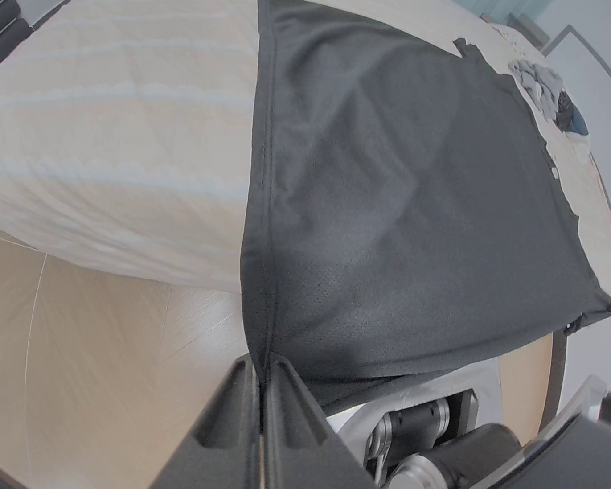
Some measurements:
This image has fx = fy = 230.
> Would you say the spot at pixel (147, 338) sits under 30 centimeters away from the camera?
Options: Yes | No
No
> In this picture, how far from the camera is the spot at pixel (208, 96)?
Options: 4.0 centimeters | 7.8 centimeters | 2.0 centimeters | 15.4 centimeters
15.4 centimeters
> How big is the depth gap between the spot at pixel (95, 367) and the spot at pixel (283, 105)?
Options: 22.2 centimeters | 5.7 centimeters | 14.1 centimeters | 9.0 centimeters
22.2 centimeters
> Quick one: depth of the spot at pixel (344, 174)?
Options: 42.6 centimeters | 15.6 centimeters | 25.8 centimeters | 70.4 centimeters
15.6 centimeters
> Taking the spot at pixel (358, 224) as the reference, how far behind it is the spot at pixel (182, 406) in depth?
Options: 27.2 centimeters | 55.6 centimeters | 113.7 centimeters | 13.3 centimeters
27.2 centimeters
